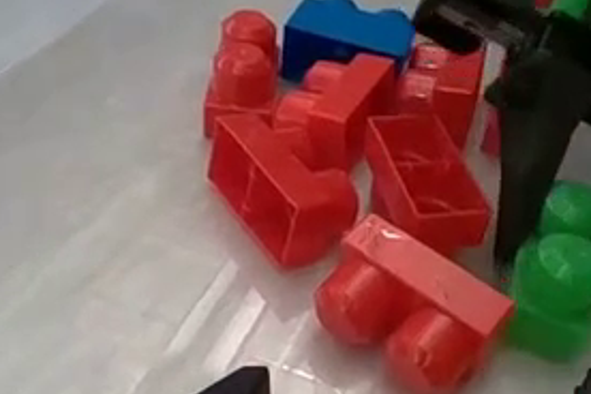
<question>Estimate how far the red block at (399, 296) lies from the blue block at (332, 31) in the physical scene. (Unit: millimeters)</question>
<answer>About 173 millimeters</answer>
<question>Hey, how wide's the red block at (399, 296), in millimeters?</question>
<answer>About 36 millimeters</answer>
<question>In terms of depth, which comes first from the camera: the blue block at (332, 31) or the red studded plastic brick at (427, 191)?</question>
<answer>The red studded plastic brick</answer>
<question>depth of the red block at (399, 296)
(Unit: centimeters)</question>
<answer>About 24.1 centimeters</answer>
